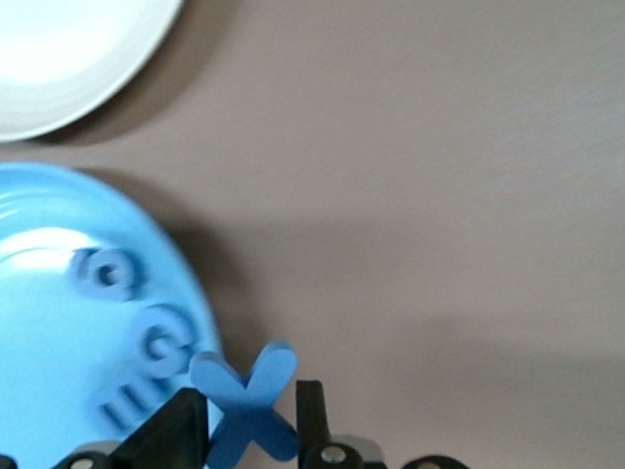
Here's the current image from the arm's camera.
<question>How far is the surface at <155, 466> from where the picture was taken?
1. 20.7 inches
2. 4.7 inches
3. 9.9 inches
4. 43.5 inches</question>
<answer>2</answer>
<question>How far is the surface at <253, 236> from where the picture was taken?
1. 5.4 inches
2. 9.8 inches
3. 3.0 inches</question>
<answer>2</answer>
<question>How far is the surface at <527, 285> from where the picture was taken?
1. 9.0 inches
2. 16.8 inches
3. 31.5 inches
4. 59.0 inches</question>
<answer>1</answer>
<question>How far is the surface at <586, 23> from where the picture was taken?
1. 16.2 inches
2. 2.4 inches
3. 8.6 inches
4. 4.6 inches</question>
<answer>3</answer>
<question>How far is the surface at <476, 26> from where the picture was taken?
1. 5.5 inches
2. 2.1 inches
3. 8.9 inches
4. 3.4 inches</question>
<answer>3</answer>
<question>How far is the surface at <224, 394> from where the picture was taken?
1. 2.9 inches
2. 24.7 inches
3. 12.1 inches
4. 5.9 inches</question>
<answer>4</answer>
